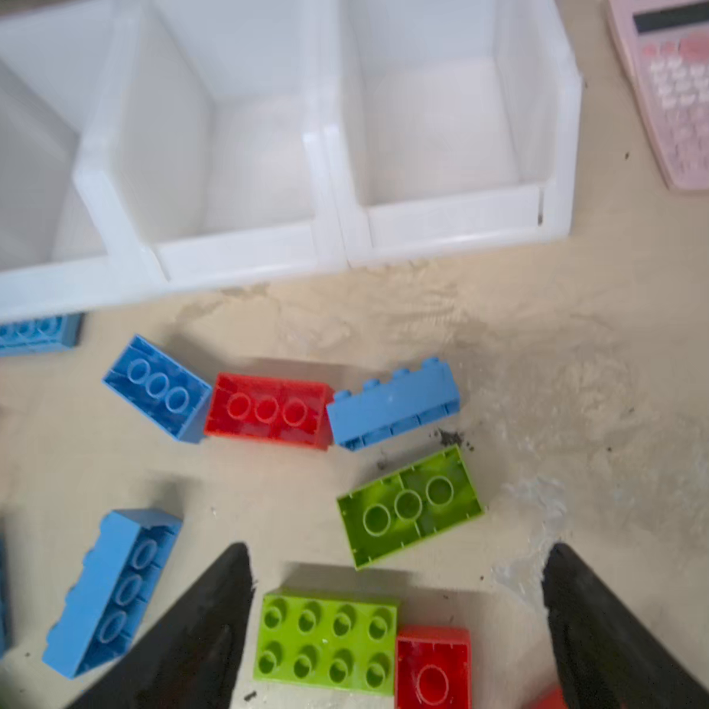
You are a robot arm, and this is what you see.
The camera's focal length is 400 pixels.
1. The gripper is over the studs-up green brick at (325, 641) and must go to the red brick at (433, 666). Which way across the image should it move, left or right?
Right.
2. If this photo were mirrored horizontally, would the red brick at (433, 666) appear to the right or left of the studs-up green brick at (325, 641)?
Left.
